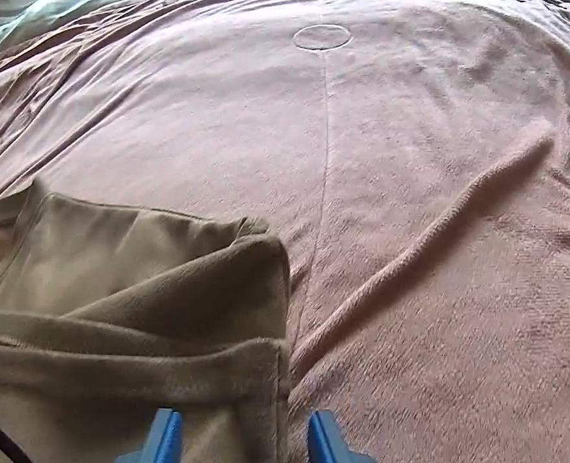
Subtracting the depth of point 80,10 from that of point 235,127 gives -18.4 inches.
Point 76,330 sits 6.0 inches from the camera.
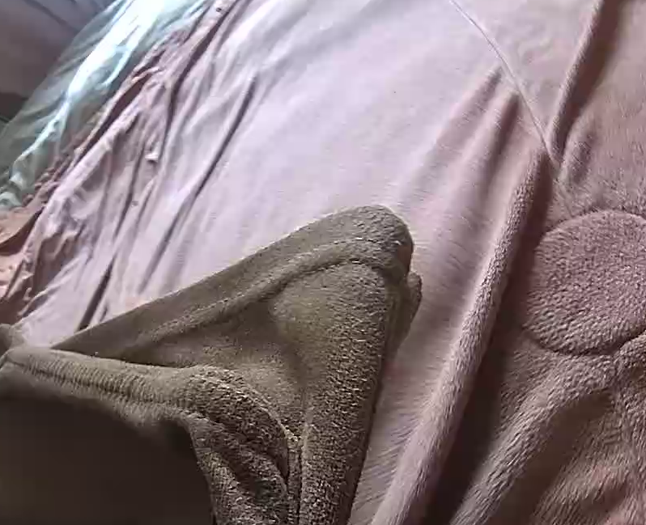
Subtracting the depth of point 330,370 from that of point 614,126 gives 4.1 inches.
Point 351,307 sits 4.4 inches from the camera.
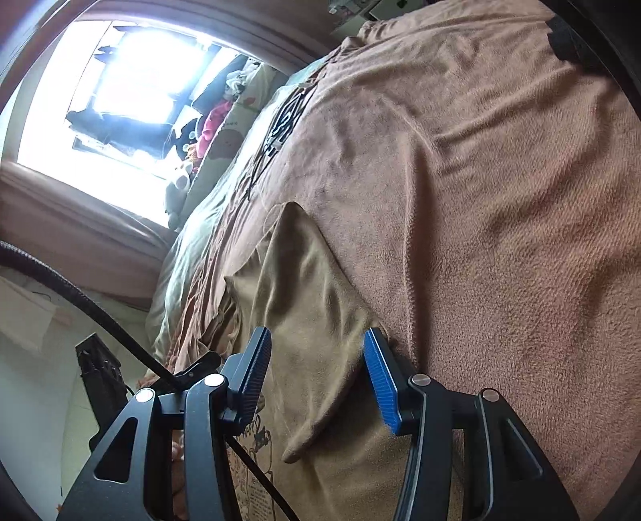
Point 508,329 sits 3.9 inches from the camera.
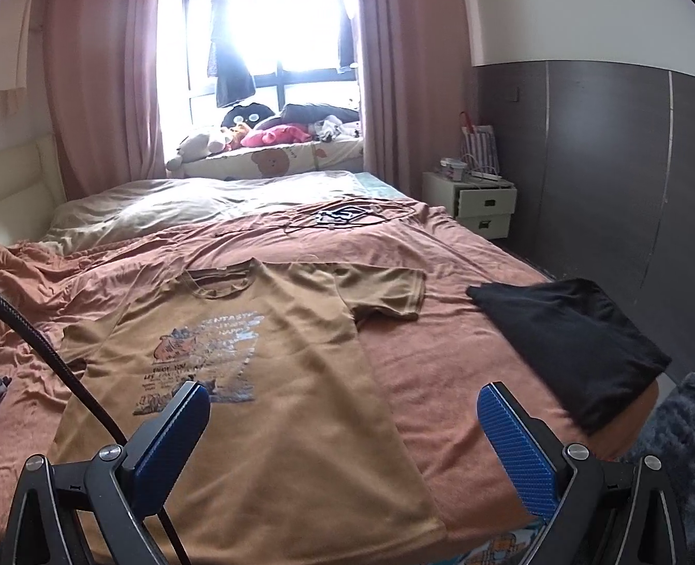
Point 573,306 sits 18.1 inches from the camera.
